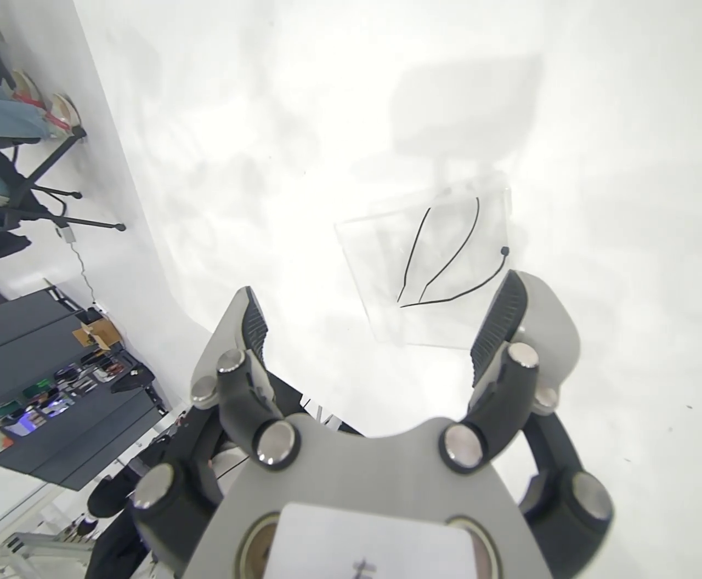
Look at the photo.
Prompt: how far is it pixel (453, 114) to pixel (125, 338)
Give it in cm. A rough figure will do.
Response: About 487 cm apart.

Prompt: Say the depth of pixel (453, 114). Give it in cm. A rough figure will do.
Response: Approximately 13 cm.

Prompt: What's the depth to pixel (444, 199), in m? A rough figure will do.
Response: About 0.15 m from the camera.

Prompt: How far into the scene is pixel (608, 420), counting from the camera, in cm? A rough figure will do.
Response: Around 17 cm.

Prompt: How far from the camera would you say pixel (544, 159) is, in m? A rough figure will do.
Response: It's about 0.12 m away.

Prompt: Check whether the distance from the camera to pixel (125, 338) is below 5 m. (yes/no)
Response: Yes

